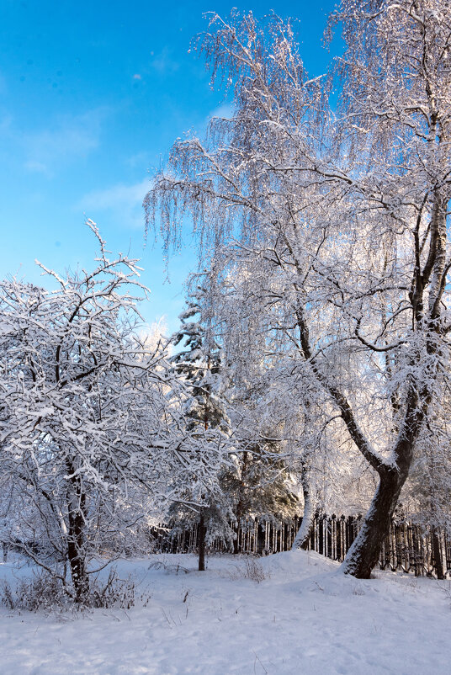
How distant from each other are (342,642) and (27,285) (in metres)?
5.22

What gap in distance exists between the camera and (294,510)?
578 inches

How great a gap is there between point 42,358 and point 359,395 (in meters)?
5.56

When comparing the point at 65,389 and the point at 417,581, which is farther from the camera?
the point at 417,581

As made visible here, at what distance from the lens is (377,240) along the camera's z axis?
7.39 meters

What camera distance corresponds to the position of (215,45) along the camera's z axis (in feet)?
26.2

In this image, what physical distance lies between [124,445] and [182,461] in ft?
2.44

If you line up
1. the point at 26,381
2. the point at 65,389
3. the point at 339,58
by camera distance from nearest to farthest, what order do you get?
1. the point at 65,389
2. the point at 26,381
3. the point at 339,58

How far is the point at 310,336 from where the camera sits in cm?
996

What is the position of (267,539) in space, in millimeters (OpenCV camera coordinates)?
(1380, 6572, 14312)

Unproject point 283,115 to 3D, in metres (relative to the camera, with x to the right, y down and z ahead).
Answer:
(1.08, -4.15, 8.24)

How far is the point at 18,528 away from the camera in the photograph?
5887mm

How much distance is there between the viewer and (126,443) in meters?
5.29

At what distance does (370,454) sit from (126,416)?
16.5 feet

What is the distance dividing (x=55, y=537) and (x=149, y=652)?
2.33 metres

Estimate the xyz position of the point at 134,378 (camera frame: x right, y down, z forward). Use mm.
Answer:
(-1136, 508, 5484)

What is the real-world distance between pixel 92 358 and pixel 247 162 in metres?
4.32

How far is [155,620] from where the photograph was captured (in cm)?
516

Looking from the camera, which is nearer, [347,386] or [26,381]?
[26,381]

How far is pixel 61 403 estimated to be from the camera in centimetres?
440

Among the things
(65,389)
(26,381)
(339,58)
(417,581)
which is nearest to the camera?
(65,389)

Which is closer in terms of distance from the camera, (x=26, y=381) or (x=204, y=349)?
(x=26, y=381)

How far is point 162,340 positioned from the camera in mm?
5930
